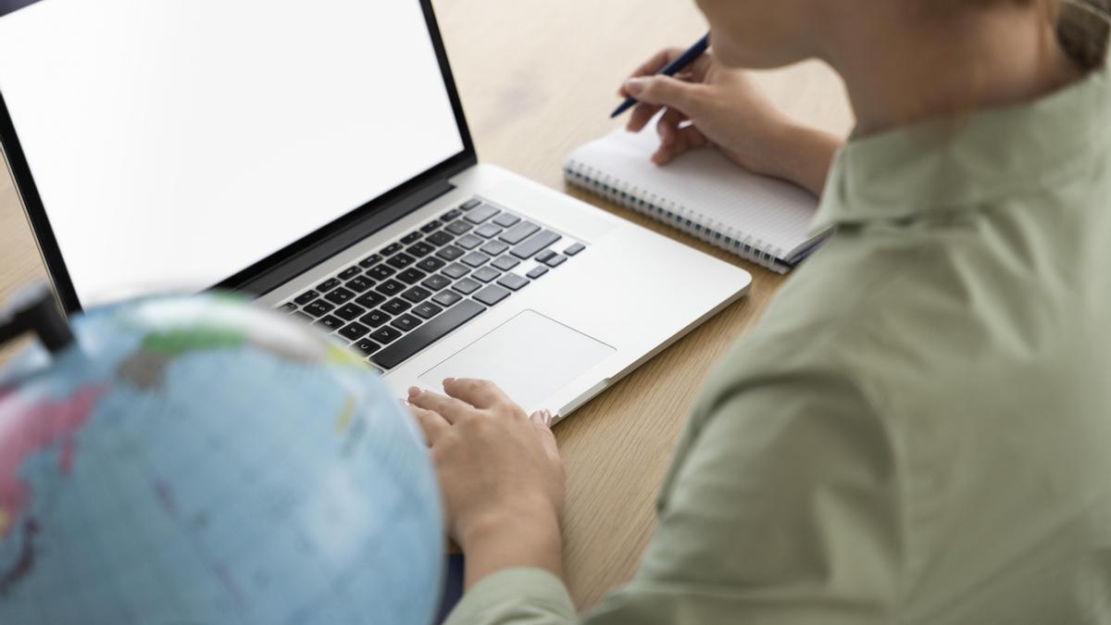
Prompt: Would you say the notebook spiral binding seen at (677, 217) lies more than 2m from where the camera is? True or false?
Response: False

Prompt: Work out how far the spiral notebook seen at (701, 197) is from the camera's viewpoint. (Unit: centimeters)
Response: 136.8cm

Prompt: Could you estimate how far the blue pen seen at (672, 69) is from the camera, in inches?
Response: 56.8in

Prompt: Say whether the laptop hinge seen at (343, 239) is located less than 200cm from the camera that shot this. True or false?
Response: True

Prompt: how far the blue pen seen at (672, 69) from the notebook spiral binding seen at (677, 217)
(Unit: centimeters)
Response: 15.6cm

